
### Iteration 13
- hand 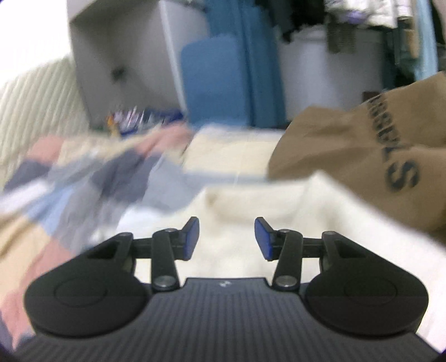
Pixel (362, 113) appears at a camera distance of 34.7 cm.
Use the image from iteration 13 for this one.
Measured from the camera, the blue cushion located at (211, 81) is 123.7 cm away.
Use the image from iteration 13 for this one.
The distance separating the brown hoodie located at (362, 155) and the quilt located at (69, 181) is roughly 67.9 cm.

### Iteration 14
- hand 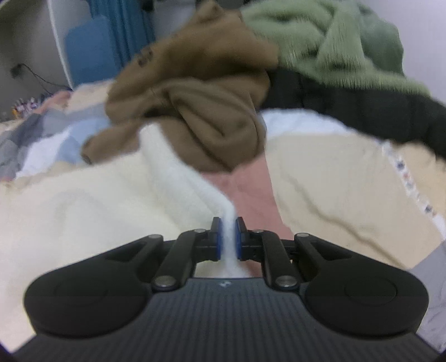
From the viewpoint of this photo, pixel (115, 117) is 35.7 cm away.
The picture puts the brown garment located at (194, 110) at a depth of 29.0 cm.
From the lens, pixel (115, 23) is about 143.6 cm away.
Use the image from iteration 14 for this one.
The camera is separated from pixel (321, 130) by 30.5 cm.
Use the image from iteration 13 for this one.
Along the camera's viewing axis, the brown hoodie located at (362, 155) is 22.3 cm out.
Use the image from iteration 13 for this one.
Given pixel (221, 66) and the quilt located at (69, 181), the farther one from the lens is pixel (221, 66).
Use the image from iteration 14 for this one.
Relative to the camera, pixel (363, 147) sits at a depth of 27.1 cm.
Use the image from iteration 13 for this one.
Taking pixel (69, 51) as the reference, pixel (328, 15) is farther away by 21.4 cm.
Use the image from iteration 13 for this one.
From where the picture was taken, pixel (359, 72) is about 148.9 cm away.
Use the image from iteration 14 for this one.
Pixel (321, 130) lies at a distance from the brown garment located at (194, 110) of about 20.4 cm.
